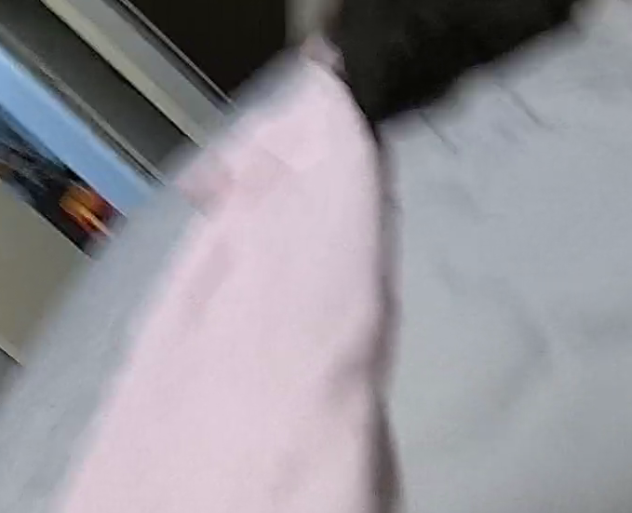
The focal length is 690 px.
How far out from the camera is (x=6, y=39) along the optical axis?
3.632 m

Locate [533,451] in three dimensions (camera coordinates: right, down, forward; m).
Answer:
(0.064, 0.055, 0.190)

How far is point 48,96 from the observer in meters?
3.694

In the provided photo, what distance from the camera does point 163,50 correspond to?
2.537 metres

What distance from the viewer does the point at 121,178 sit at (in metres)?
3.877

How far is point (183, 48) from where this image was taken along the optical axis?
2.543 metres

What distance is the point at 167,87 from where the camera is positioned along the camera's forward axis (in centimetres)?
257.1

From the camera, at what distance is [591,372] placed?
0.653ft

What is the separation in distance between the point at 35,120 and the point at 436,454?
3.998 metres

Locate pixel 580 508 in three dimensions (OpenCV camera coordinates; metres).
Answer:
(0.069, 0.063, 0.161)

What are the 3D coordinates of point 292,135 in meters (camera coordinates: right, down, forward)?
(-0.022, -0.111, 0.630)

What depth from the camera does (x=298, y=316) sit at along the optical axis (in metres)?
0.379

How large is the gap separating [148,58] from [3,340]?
115.8 cm

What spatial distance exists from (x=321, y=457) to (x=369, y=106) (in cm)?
35.1

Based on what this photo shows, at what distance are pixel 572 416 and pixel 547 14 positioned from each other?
0.388 metres

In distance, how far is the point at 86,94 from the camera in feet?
12.770
